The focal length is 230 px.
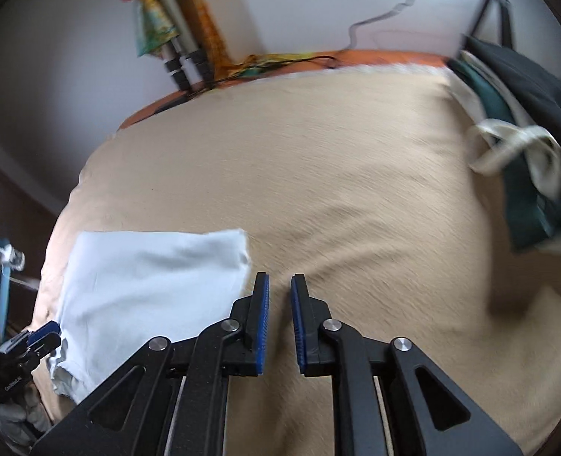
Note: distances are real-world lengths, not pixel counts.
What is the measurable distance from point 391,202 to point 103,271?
23.2cm

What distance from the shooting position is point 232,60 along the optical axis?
0.287m

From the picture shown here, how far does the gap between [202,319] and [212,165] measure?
0.132 metres

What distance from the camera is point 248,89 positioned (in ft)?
0.828

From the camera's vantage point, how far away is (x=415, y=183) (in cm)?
12.7

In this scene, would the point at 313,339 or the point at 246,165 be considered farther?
the point at 246,165

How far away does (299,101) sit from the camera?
206 millimetres

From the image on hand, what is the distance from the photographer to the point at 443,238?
0.348ft

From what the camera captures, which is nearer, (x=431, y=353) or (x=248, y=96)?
(x=431, y=353)

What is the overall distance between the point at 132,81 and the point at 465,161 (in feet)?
1.881

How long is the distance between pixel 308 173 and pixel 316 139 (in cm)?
3.6

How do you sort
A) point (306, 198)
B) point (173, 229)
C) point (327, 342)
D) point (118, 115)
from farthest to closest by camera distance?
point (118, 115)
point (173, 229)
point (306, 198)
point (327, 342)

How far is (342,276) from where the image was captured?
0.381 ft

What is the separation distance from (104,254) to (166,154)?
132 mm

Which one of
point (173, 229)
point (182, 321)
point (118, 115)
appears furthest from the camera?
point (118, 115)

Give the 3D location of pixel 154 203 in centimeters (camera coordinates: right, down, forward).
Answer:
(-11.8, -2.3, 19.4)

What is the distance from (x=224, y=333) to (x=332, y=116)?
7.21 inches

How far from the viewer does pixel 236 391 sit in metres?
0.102

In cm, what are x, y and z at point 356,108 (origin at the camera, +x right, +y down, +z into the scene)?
(6.9, -10.5, 17.8)

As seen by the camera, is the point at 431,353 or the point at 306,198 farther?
the point at 306,198

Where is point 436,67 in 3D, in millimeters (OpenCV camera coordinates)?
(206, -207, 194)

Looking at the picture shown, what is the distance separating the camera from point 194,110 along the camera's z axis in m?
0.270

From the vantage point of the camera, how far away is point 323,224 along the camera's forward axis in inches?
5.29
